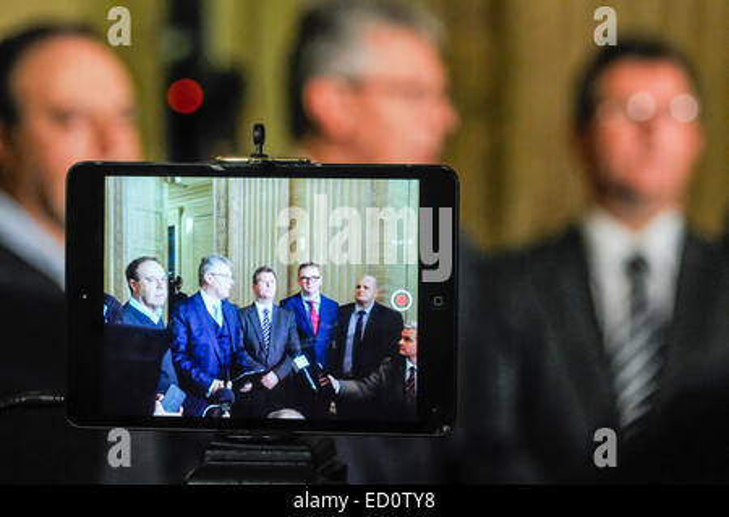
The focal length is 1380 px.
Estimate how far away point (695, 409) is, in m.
0.991
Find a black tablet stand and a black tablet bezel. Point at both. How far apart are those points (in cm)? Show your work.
Black tablet stand: at (269, 461), depth ≈ 69.4 cm
Black tablet bezel: at (93, 297), depth ≈ 71.2 cm
Gap across the image ≈ 12.3 cm
Depth gap = 71.2 - 69.4 = 1.8 cm
Straight-line distance = sqrt(gap across the image^2 + depth gap^2) = sqrt(12.3^2 + 1.8^2) = 12.4 cm
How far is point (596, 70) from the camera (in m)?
0.990
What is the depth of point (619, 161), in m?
0.996
